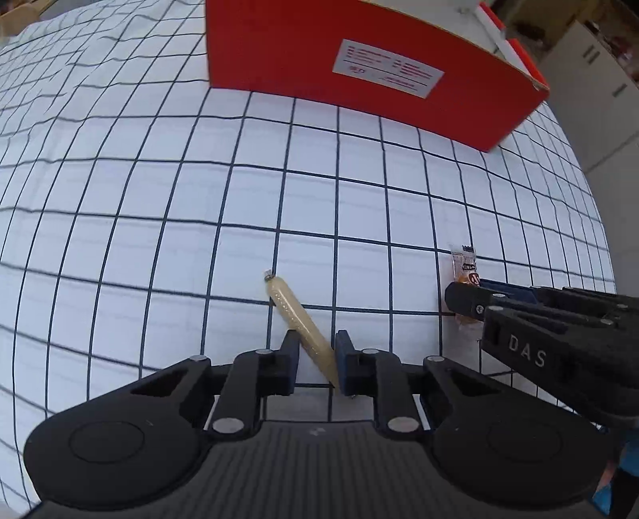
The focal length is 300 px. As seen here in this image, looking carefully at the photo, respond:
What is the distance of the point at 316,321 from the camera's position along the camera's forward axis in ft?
0.573

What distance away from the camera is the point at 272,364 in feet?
0.337

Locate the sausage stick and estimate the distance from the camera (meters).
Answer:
[297,315], 0.164 meters

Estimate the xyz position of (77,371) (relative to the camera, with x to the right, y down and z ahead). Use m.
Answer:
(-0.149, 0.066, 0.133)

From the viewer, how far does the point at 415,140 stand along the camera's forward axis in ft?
0.776

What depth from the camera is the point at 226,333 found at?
0.162 meters

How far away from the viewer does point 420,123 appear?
23.7 cm

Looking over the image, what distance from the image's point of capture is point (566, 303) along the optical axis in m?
0.123

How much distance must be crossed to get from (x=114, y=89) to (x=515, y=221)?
15.80 inches

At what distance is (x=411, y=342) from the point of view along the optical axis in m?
0.182

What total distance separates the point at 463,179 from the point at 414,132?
6.0cm

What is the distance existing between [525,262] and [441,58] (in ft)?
0.618

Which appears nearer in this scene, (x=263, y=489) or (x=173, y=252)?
(x=263, y=489)

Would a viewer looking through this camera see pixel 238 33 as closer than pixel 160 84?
Yes

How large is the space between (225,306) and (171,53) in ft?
0.865

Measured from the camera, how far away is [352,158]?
0.215 metres

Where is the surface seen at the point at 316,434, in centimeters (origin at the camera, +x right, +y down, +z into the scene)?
(0.0, 3.6, 5.7)

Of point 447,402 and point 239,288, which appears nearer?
point 447,402

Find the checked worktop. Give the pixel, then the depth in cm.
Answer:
[159,199], 17.7 cm
